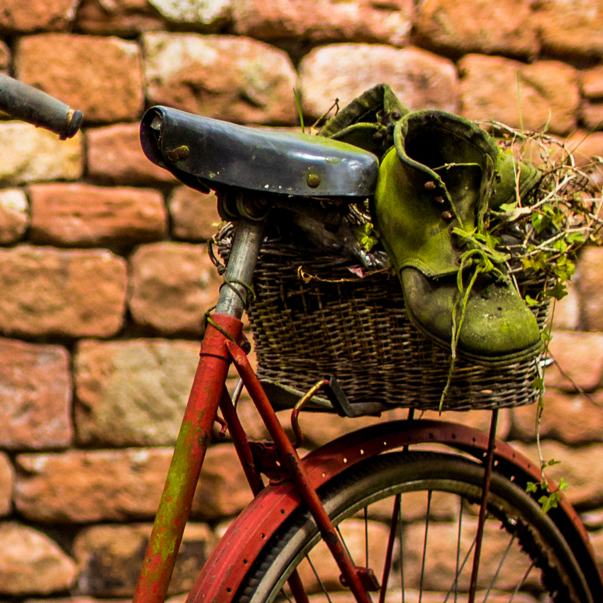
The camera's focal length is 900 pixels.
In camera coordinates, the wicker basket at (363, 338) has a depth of 38.6 inches.
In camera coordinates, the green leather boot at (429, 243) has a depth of 36.1 inches.
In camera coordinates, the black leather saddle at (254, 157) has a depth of 36.0 inches.
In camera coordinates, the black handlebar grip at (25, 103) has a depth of 32.9 inches.
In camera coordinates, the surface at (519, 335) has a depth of 35.4 inches.
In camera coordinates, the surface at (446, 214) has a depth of 36.1 inches.
